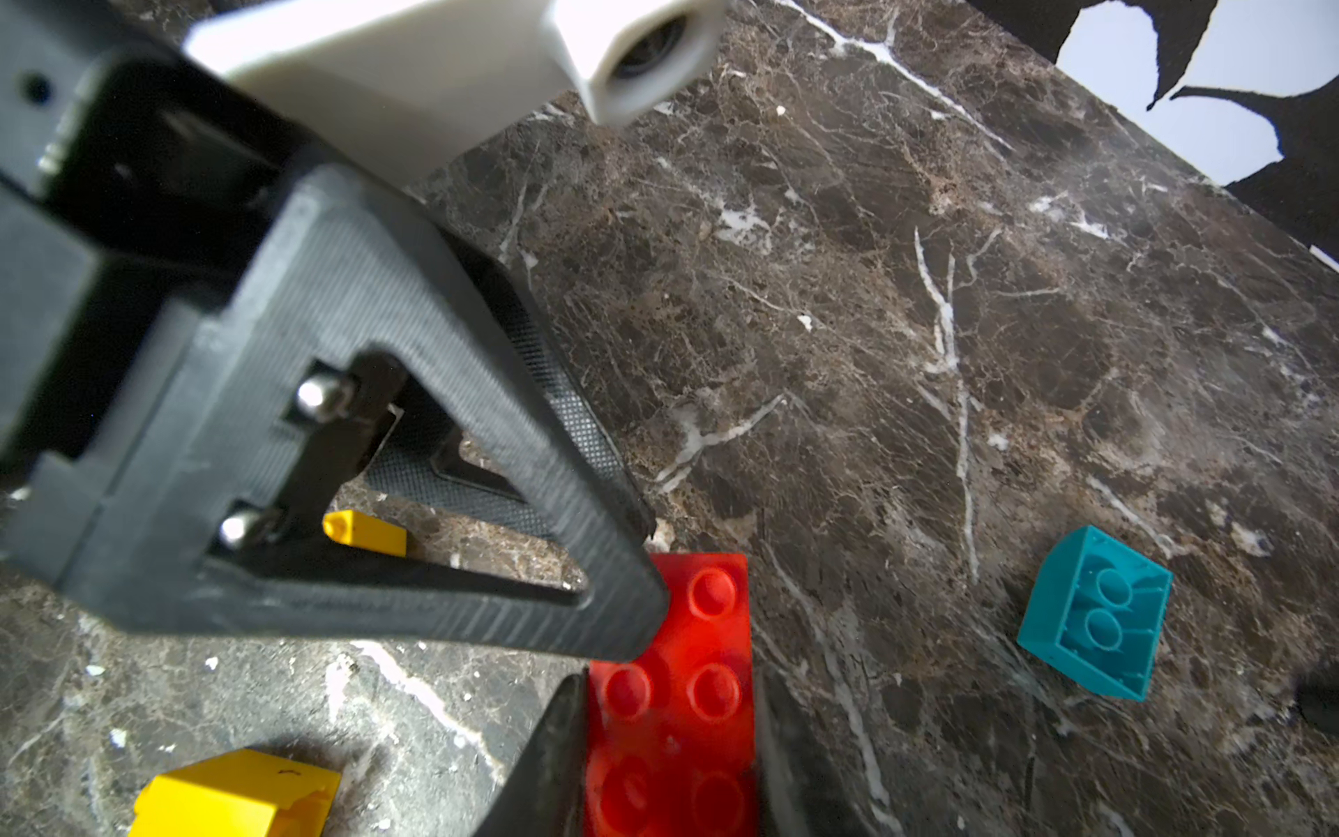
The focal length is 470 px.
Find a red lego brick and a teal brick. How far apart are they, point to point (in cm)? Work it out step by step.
Red lego brick: pixel (674, 725), depth ≈ 8.4 cm
Teal brick: pixel (1092, 615), depth ≈ 17.4 cm
Offset across the image ≈ 15.9 cm
Depth offset = 17.4 − 8.4 = 9.0 cm
Total distance = √(offset across the image² + depth offset²) = √(15.9² + 9.0²) = 18.3 cm
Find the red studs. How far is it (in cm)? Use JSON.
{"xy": [628, 691], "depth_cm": 8.6}
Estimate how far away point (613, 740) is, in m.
0.08
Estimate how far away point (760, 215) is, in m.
0.25
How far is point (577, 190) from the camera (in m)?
0.25
